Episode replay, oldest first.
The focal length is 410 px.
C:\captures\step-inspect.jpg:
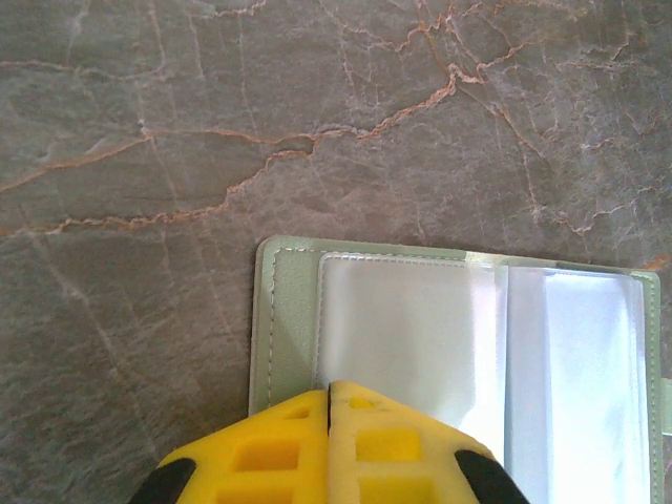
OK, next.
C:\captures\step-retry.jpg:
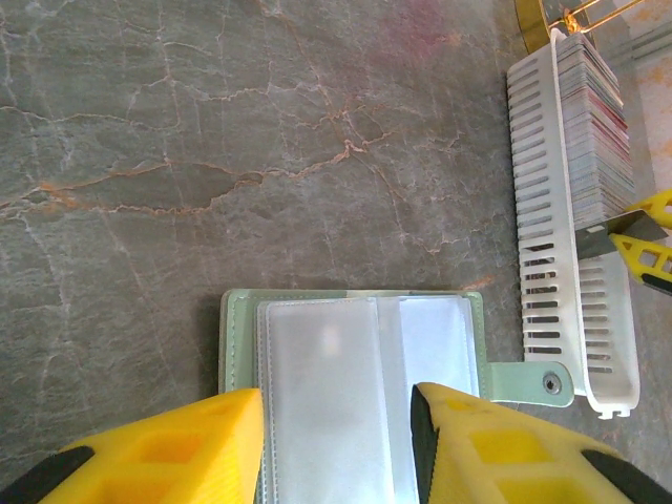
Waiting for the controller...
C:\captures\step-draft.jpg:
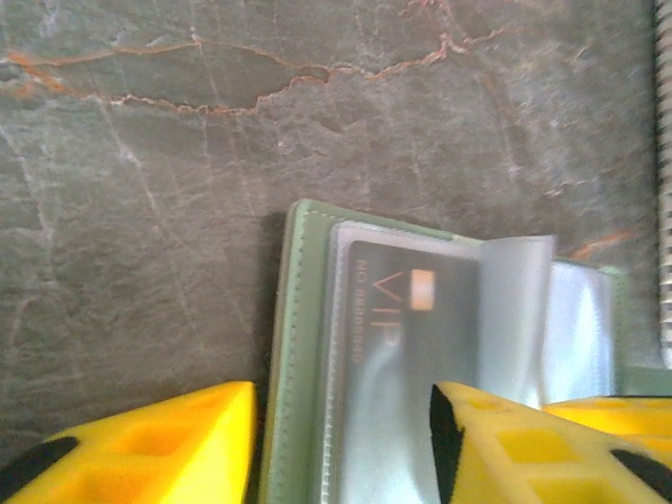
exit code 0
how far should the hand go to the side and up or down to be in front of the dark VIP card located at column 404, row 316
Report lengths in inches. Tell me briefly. Jog 0.7 inches right and 0.3 inches up.
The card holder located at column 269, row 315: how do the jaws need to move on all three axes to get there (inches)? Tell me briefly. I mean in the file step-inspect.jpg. Head 0.6 inches left, 0.8 inches up and 0.3 inches forward.
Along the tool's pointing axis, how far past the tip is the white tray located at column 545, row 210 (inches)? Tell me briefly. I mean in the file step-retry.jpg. The white tray located at column 545, row 210: 7.7 inches.
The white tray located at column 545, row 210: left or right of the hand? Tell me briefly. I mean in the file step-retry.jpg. For the white tray located at column 545, row 210, it's right.
